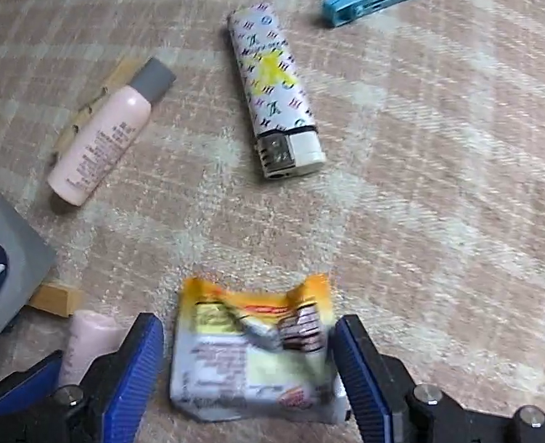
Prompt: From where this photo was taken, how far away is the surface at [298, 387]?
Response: 122 millimetres

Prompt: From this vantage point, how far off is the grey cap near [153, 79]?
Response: 155 millimetres

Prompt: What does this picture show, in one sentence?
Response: A robotic gripper is positioned around a small packet on a beige surface, with other small objects lying nearby.

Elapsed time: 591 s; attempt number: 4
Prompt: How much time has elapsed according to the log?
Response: 591 seconds

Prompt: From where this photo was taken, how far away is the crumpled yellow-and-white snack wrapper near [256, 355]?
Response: 127 millimetres

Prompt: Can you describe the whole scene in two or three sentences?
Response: Several small items lie spread out on a beige, woven-looking surface, including a small pink bottle, a patterned lighter and a yellow-and-white packet. Dark gripper fingers reach in from the bottom edge on either side of the packet. Parts of blue and grey objects show at the edges of the view.

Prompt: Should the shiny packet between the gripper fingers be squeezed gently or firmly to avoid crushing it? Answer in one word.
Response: Gently

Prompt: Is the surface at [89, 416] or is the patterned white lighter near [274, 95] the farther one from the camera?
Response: the patterned white lighter near [274, 95]

